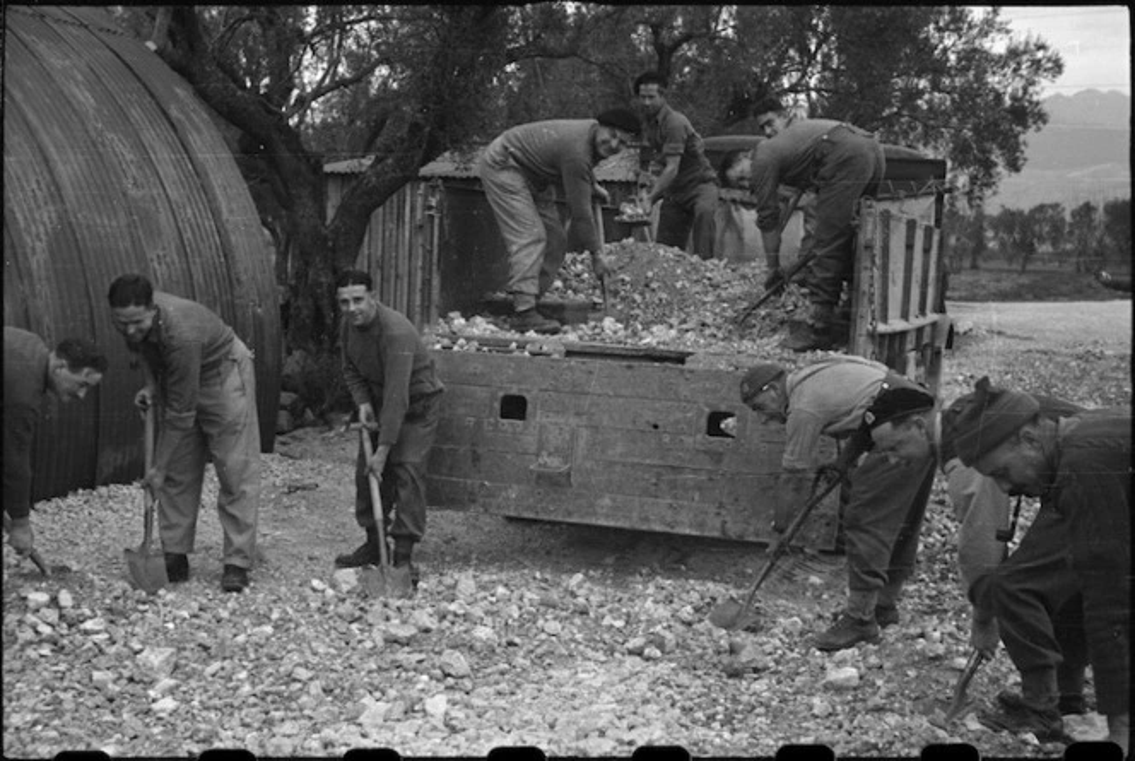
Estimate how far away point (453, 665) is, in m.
5.50
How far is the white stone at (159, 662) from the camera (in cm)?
527.3
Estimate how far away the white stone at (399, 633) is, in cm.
580.5
